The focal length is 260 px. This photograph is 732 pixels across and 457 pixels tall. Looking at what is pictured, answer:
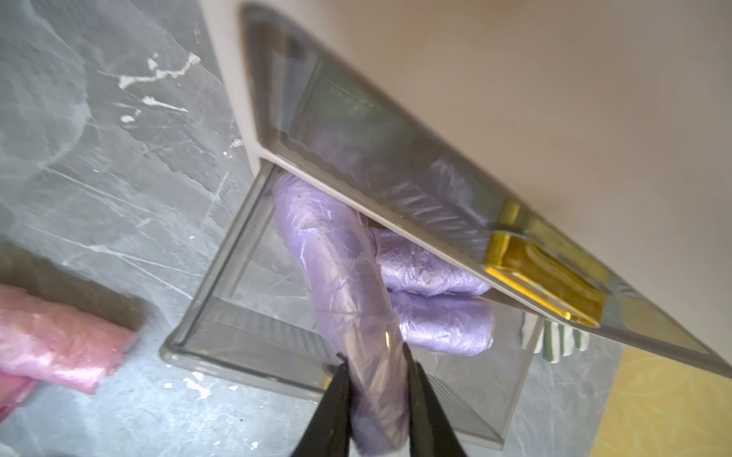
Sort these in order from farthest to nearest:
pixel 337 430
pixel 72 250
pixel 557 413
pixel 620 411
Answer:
pixel 620 411, pixel 557 413, pixel 72 250, pixel 337 430

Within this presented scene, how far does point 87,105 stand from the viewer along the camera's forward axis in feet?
0.57

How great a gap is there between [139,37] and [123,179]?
0.10 metres

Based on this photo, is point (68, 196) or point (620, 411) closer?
point (68, 196)

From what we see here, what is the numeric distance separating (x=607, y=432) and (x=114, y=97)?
828 mm

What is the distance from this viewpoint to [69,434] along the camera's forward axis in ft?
0.57

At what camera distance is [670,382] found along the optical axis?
51.0 centimetres

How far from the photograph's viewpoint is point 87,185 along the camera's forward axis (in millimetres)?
172

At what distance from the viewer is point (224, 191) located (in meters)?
0.20

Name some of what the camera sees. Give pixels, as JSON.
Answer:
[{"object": "smoky translucent bottom drawer", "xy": [222, 276]}]

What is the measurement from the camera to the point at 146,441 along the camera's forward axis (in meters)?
0.20

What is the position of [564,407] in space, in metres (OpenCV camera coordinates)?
(0.322, 0.278, 0.429)

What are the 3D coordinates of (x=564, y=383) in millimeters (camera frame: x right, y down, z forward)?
(317, 238, 424)

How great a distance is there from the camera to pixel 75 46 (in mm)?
172

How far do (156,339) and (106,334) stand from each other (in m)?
0.04

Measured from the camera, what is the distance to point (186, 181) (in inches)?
7.62

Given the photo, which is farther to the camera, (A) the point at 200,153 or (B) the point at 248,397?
(B) the point at 248,397

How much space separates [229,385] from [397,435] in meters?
0.22
